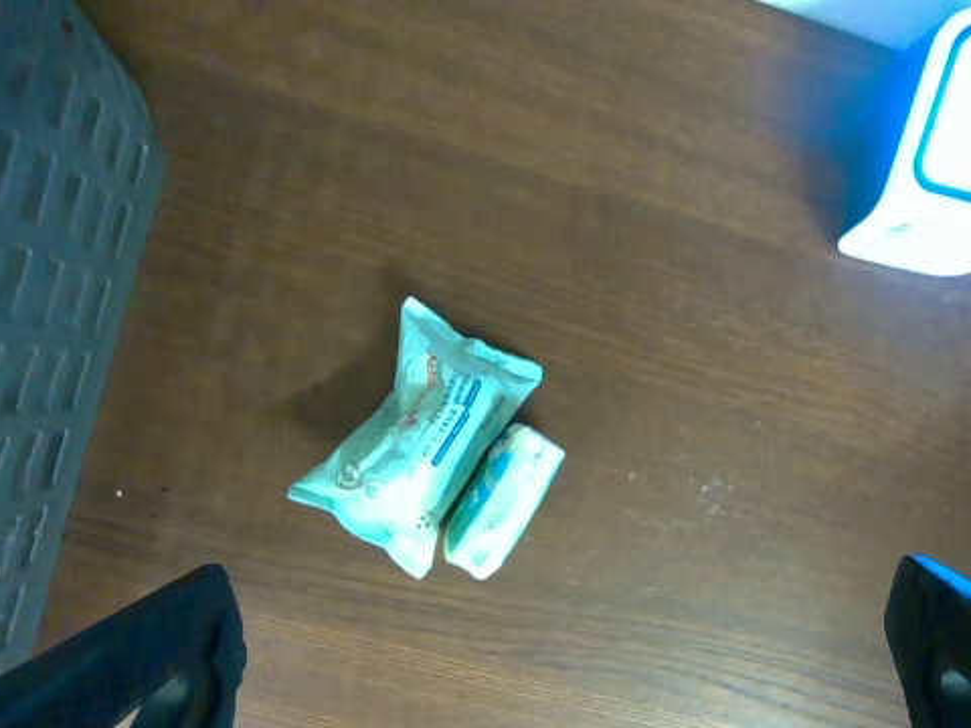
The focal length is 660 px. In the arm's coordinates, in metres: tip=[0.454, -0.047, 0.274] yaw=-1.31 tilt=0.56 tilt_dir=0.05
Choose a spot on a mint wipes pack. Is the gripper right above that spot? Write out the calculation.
Mint wipes pack: pixel (389, 482)
Spot straight below the gripper: (505, 476)
Error right in the picture ≈ -0.056 m
Error up in the picture ≈ -0.003 m
Picture right, in the arm's axes = (cos(yaw), sin(yaw)) = (cos(-1.31), sin(-1.31)) = (0.258, -0.966)
Picture up, in the arm's axes = (-sin(yaw), cos(yaw)) = (0.966, 0.258)
Move = error right × picture right + error up × picture up = -0.056 × (0.258, -0.966) + (-0.003) × (0.966, 0.258) = (-0.017, 0.053) m
Goal = tip + move = (0.454, -0.047) + (-0.017, 0.053) = (0.437, 0.006) m
Length of the move = √((-0.017)² + 0.053²) = 0.056 m
Lined up (within 0.02 m)? 0.056 ≥ 0.02, so no
